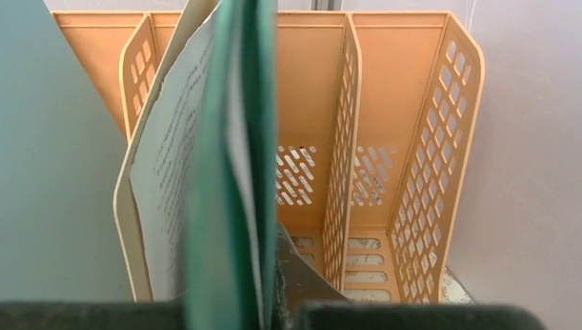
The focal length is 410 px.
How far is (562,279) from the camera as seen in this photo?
342mm

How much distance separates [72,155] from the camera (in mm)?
317

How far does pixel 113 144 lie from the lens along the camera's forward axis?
36.5cm

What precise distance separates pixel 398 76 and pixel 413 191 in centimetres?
11.9

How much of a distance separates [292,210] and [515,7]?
11.32 inches

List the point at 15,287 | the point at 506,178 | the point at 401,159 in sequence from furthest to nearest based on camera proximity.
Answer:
1. the point at 401,159
2. the point at 506,178
3. the point at 15,287

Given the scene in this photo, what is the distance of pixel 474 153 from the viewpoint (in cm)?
39.9

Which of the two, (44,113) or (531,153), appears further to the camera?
(531,153)

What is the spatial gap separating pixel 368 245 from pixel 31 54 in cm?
38.9

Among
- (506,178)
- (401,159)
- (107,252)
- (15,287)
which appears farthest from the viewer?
(401,159)

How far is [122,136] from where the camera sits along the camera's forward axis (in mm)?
379

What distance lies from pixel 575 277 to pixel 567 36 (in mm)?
182

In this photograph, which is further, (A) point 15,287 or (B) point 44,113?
(B) point 44,113

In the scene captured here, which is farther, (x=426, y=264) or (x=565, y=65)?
(x=426, y=264)

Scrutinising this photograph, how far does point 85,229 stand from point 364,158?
27.7 cm

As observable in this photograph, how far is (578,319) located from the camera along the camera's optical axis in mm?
338

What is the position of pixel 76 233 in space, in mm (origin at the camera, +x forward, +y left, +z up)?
(312, 169, -54)

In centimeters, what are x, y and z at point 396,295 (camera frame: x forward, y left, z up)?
(44.7, -11.3, -14.1)

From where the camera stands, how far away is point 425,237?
0.389 metres

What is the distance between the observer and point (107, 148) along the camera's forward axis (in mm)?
356

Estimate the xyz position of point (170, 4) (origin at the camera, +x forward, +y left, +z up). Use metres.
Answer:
(0.486, 0.144, 0.190)

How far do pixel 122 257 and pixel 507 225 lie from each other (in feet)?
1.148

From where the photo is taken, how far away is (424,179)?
38.9 cm
